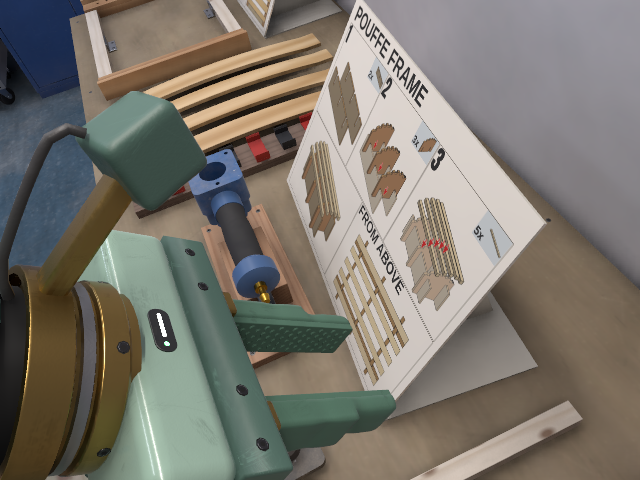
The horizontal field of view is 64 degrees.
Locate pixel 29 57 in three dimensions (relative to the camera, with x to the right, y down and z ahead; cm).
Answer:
(-147.5, -92.7, 261.2)

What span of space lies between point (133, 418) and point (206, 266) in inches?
3.21

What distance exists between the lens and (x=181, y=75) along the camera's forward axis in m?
1.077

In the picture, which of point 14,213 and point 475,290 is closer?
point 14,213

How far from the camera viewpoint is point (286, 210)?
800 mm

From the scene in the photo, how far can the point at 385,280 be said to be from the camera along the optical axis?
1.842 ft

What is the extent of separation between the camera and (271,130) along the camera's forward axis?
937 millimetres

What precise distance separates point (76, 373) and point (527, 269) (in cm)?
61.7

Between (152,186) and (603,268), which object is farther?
(603,268)

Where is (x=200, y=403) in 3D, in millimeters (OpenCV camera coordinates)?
(-38, 52, 164)

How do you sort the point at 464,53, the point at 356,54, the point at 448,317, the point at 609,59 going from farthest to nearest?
the point at 464,53
the point at 356,54
the point at 609,59
the point at 448,317

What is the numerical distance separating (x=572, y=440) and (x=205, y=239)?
534 millimetres

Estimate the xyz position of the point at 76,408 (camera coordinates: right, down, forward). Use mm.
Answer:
(-69, 48, 147)

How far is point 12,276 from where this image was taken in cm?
17.8

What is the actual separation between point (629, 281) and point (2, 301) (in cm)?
67.6

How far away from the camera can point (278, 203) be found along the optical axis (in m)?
0.813

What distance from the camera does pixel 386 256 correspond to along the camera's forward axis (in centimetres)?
56.2

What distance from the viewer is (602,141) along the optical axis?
587mm

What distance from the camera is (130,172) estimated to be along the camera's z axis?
5.40 inches

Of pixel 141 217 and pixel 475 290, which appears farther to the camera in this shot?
pixel 141 217

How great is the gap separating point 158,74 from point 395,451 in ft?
2.955

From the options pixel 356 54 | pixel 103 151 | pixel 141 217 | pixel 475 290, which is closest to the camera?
pixel 103 151

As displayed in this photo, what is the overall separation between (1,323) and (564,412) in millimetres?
535
